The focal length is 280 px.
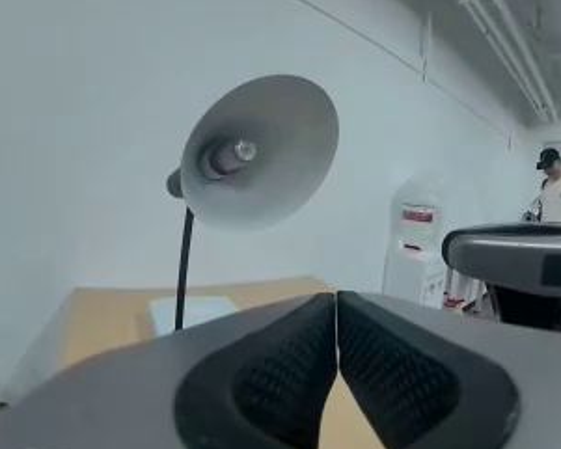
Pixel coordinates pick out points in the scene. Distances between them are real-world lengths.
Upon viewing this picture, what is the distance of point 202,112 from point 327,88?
665 millimetres

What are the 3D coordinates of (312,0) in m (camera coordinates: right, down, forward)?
(0.129, -1.146, 1.147)

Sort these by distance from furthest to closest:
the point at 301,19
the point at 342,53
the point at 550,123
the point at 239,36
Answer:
1. the point at 550,123
2. the point at 342,53
3. the point at 301,19
4. the point at 239,36

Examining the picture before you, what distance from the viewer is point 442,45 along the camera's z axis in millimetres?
1826

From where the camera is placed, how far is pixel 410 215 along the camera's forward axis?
1.646 meters

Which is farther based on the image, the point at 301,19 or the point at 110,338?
the point at 301,19

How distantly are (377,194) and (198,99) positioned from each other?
45.11 inches

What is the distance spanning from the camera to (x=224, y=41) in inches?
39.41

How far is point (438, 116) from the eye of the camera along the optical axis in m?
1.906

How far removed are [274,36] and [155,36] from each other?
1.751ft

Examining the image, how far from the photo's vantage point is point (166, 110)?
3.175 feet

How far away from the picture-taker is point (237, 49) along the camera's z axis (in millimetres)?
1036

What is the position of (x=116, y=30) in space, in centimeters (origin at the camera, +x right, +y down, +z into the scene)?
(-62.1, -64.3, 79.8)

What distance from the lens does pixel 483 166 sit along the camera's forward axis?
251.5cm

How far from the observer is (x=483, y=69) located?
2.340 meters

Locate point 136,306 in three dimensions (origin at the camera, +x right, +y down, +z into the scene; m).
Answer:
(-0.461, 0.276, 0.905)

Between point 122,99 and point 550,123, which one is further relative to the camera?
point 550,123

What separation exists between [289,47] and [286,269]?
1064 millimetres

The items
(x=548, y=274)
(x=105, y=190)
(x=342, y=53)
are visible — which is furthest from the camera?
(x=342, y=53)

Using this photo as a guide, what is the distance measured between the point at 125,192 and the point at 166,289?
0.389 m

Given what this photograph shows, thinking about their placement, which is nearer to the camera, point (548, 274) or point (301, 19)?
point (548, 274)

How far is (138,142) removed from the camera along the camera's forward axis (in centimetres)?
94.6

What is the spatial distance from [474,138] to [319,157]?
2.889 metres
